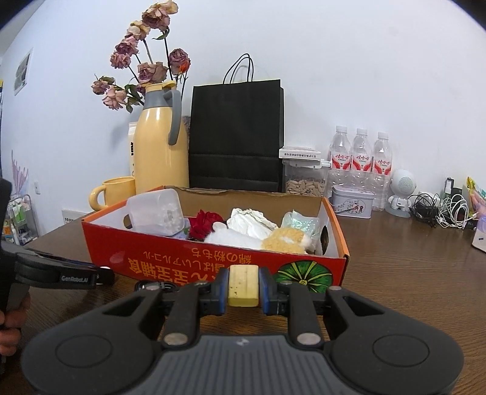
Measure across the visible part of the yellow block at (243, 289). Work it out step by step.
Actual size ≈ 2.2 cm
Endpoints: (243, 264), (243, 307)
Size in the image = 307 - 264 = 43 px
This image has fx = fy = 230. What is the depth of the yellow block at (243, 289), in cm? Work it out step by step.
Distance from the camera = focal length · actual size / size in the image = 230 · 2.2 / 43 = 11.8 cm
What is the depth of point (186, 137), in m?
0.52
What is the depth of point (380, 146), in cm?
53.3
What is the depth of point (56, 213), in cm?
107.9
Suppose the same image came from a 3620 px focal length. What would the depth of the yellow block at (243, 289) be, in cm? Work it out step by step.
Distance from the camera = focal length · actual size / size in the image = 3620 · 2.2 / 43 = 185.2 cm
